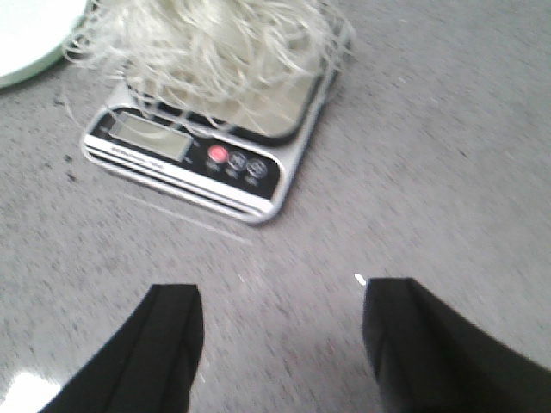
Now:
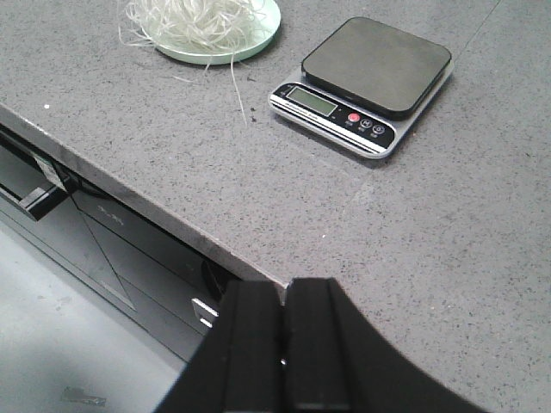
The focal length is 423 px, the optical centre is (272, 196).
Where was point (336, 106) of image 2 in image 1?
[188, 137]
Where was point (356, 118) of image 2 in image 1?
[222, 154]
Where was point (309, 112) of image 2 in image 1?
[150, 157]
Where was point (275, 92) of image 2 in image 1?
[91, 130]
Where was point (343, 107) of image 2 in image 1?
[200, 140]
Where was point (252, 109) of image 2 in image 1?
[67, 158]
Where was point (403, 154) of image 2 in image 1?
[300, 191]
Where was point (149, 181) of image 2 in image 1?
out of view
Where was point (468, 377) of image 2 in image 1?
out of view
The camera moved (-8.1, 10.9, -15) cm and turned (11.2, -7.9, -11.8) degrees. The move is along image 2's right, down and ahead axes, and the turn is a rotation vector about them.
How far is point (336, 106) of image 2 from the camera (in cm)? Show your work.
Match in image 1: (188, 137)
Lens distortion: small
With the camera's turn undone = (188, 137) rotated by (-11.2, 7.9, 11.8) degrees = (253, 210)
Shift in y = 210 - 106 = 104 px
Pixels from centre = 210 - 196 = 14 px
Depth = (focal length * move down - pixels from centre * move ahead) / shift = (423 * 10.9 - 14 * (-15)) / 104 = (4610.7 - (-210)) / 104 = 4820.7 / 104 = 46.4 cm
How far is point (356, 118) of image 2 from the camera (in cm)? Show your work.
Match in image 1: (222, 154)
Lens distortion: small
With the camera's turn undone = (222, 154) rotated by (-11.2, 7.9, 11.8) degrees = (281, 233)
Shift in y = 233 - 118 = 115 px
Pixels from centre = 233 - 196 = 37 px
Depth = (focal length * move down - pixels from centre * move ahead) / shift = (423 * 10.9 - 37 * (-15)) / 115 = (4610.7 - (-555)) / 115 = 5165.7 / 115 = 44.9 cm
